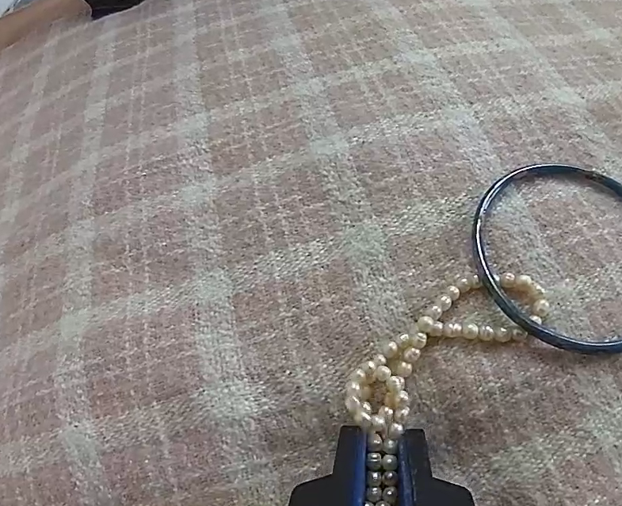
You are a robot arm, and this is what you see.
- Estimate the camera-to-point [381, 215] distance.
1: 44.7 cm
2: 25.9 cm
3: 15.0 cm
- 3
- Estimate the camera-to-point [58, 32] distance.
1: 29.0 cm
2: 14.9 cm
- 1
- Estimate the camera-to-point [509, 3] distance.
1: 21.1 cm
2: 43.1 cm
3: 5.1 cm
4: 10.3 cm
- 1
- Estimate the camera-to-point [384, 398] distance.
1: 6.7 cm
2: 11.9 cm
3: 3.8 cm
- 2
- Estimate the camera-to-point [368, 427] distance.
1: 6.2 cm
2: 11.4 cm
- 2
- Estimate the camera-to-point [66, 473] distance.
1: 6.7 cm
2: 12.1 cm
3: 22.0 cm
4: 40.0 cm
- 2
